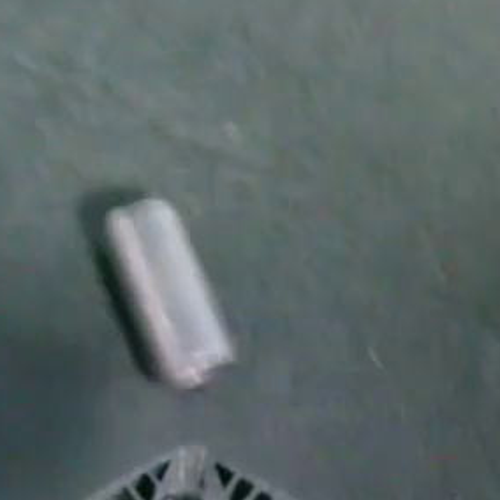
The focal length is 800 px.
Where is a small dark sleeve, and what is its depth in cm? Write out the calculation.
Position in the image: (169, 291)
Edge pixels: (130, 206), (204, 384)
Apparent span = √((204 − 130)² + (384 − 206)²) = 193 px
Physical span ≈ 3.8 cm
Distance from the camera = focal length × physical span / apparent span = 800 × 3.8 / 193 = 15.8 cm
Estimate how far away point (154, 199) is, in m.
0.170
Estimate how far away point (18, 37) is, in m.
0.170
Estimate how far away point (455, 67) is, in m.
0.205
